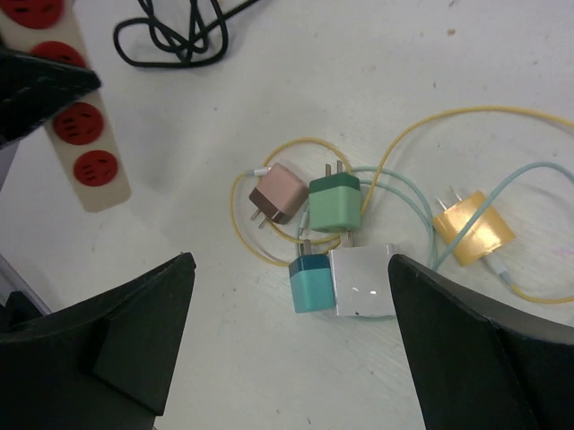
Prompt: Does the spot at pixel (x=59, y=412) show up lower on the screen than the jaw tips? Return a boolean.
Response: true

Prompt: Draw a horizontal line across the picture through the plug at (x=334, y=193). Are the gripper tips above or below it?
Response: below

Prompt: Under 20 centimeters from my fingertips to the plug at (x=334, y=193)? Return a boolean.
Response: true

